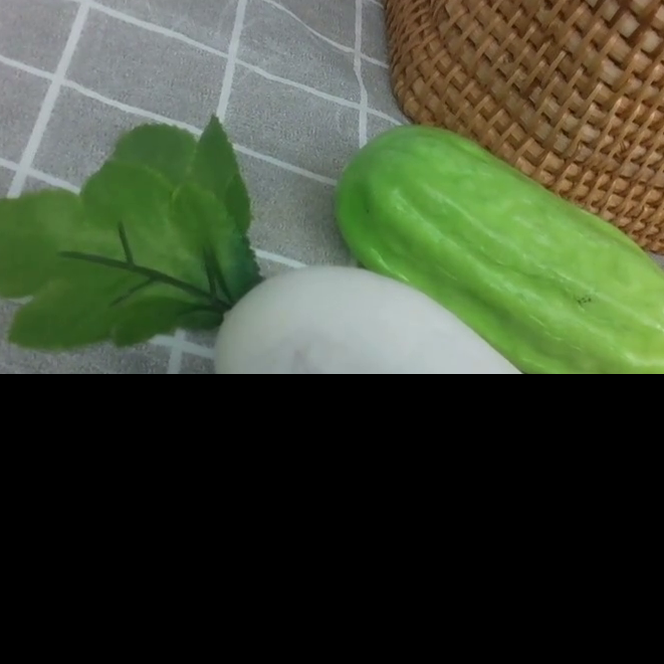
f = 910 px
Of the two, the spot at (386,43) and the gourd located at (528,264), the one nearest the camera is the gourd located at (528,264).
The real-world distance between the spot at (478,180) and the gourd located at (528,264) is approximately 0.029 meters.
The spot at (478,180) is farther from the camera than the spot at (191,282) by 0.058 meters.
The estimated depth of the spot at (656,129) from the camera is 0.320 meters.
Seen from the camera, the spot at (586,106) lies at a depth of 0.311 meters.
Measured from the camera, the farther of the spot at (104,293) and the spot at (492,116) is the spot at (492,116).
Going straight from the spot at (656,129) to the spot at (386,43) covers 0.121 meters.
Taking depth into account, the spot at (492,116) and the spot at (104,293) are 0.176 meters apart.
